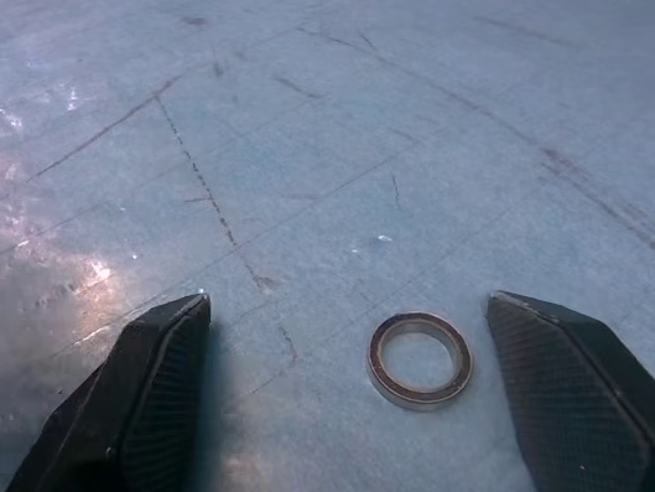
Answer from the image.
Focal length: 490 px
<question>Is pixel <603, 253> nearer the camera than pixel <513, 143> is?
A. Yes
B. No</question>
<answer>A.</answer>
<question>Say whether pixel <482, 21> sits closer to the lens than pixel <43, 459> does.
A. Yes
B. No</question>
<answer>B.</answer>
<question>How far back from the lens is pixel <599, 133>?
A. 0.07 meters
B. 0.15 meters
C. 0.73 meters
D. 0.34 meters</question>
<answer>B.</answer>
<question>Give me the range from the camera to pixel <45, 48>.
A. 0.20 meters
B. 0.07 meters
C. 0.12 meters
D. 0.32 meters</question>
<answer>A.</answer>
